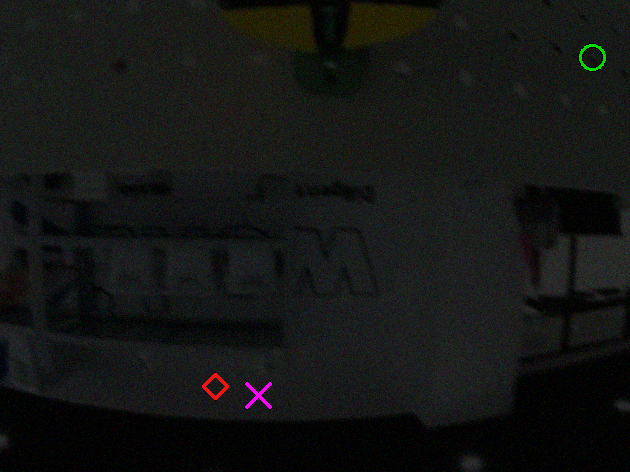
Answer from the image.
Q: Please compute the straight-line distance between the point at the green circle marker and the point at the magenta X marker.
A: My estimate is 2.80 meters.
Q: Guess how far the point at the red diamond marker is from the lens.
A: It's 2.57 meters away.
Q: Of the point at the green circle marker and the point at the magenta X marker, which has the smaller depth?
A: The point at the green circle marker is in front.
